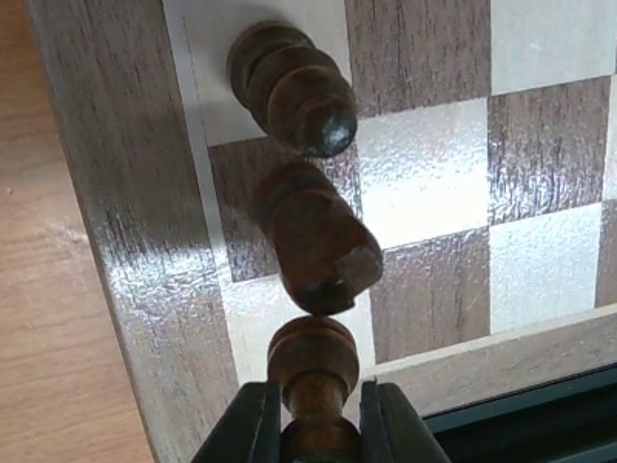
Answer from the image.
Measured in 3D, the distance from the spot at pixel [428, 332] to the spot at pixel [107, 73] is 0.093 m.
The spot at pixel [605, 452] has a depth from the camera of 0.224 m.
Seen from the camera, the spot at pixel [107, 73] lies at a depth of 0.107 m.
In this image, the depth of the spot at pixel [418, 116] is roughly 0.124 m.
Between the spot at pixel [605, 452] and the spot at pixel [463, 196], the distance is 0.148 m.
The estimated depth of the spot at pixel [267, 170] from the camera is 0.122 m.
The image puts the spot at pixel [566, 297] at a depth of 0.153 m.
